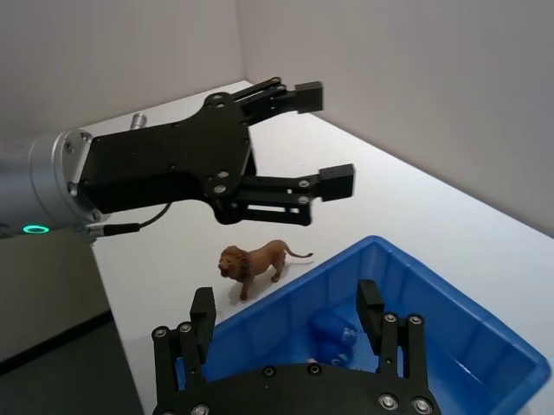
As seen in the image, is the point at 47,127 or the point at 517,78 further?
the point at 47,127

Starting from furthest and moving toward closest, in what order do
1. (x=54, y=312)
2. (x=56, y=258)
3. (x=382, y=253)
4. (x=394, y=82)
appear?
(x=54, y=312) → (x=56, y=258) → (x=394, y=82) → (x=382, y=253)

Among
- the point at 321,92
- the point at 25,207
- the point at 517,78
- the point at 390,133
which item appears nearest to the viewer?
the point at 25,207

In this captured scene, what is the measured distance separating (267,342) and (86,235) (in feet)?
0.632

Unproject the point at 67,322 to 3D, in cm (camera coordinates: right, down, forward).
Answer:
(-70.2, 38.9, 113.9)

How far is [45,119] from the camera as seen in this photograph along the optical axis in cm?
75.4

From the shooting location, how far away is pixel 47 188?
0.576 feet

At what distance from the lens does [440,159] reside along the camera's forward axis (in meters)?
0.545

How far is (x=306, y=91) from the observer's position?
0.738 ft

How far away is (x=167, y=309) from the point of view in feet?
1.295

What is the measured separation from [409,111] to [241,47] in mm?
562

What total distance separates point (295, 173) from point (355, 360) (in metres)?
0.339

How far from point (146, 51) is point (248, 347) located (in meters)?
0.749

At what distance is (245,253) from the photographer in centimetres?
37.0

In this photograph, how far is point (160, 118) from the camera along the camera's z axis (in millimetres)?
823

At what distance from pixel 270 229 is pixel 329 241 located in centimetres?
8.7

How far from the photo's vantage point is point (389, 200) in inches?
20.39

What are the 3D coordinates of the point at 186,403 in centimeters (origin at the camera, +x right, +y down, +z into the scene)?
(-2.7, 5.9, 10.2)

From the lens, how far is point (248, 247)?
1.543 ft

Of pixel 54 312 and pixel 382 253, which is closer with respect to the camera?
pixel 382 253

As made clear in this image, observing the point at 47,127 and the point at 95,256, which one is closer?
the point at 95,256

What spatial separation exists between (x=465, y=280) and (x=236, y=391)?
14.81 inches

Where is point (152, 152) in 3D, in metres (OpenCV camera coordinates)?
(-0.070, -0.032, 0.194)
